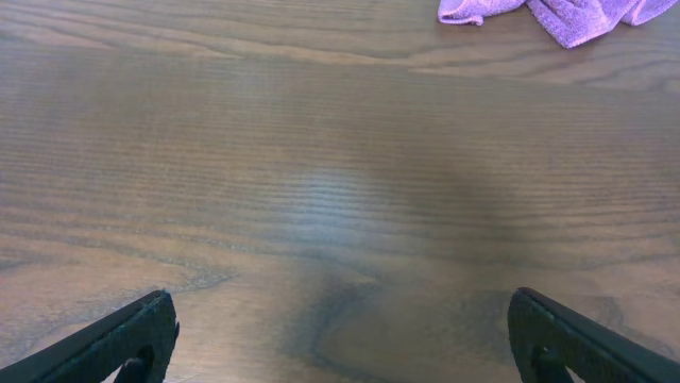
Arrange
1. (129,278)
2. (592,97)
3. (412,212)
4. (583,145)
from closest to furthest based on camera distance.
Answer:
(129,278) < (412,212) < (583,145) < (592,97)

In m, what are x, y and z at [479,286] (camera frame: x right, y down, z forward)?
(0.081, 0.055, 0.195)

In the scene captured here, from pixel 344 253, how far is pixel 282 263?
0.04 meters

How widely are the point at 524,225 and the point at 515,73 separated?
0.15 metres

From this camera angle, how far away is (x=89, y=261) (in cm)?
18.9

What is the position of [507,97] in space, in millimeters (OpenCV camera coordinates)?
(138, -75, 277)

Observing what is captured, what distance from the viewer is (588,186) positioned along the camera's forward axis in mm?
236

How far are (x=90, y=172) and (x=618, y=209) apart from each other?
0.35 metres

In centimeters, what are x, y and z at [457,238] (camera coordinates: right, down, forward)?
(7.3, 3.0, 21.0)

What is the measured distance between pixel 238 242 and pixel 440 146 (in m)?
0.15

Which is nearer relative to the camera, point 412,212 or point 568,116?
point 412,212

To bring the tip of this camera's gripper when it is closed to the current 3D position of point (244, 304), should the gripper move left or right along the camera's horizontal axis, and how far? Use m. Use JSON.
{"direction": "left", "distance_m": 0.049}

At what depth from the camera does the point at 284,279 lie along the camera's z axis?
0.19m

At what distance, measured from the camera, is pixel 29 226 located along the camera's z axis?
0.20m

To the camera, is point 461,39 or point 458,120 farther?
point 461,39

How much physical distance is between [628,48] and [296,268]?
0.37m

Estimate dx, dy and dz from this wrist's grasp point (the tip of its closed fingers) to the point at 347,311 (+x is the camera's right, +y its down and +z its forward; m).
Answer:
(0.006, 0.030, 0.089)

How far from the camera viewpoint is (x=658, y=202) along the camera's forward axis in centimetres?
23.3

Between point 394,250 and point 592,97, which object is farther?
point 592,97

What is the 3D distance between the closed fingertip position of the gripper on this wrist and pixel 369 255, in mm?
108

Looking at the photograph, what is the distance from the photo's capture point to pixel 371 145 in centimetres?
24.3

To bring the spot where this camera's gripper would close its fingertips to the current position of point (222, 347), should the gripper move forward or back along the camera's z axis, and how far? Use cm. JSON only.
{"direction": "forward", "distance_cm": 7.6}

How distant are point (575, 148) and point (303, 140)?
0.660 feet

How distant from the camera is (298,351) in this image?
172mm

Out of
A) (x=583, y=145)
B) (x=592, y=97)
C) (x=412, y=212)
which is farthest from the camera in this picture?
(x=592, y=97)

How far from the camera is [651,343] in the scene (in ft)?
0.61

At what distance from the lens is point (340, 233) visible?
20.7 centimetres
